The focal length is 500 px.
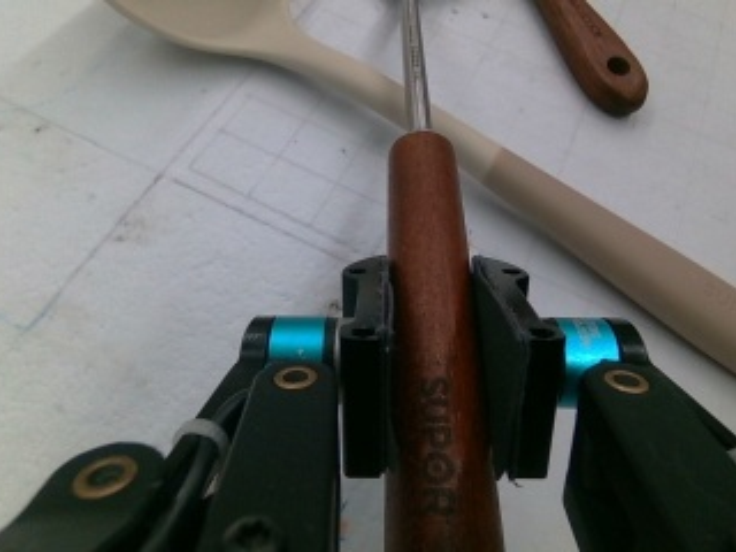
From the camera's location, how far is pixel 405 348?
92mm

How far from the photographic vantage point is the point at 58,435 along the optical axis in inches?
5.32

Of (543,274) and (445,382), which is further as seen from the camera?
(543,274)

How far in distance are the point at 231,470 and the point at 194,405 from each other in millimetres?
94

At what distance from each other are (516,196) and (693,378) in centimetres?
8.2

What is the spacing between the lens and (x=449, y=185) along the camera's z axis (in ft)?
0.41

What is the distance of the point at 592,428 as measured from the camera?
68 millimetres

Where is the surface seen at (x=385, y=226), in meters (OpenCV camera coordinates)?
(0.006, -0.017, 0.172)

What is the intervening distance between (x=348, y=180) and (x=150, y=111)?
7.8 cm

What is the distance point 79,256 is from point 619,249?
0.560 feet

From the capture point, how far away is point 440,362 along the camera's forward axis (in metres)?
0.09

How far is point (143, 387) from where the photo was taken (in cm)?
14.2

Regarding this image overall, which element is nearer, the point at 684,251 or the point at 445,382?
the point at 445,382

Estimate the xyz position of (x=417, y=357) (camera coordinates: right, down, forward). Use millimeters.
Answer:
(9, 15, 90)

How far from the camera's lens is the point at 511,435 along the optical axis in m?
0.08

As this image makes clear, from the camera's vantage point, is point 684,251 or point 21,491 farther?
point 684,251

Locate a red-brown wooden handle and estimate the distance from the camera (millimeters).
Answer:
[428,286], 98 millimeters

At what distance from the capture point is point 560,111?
0.20 metres
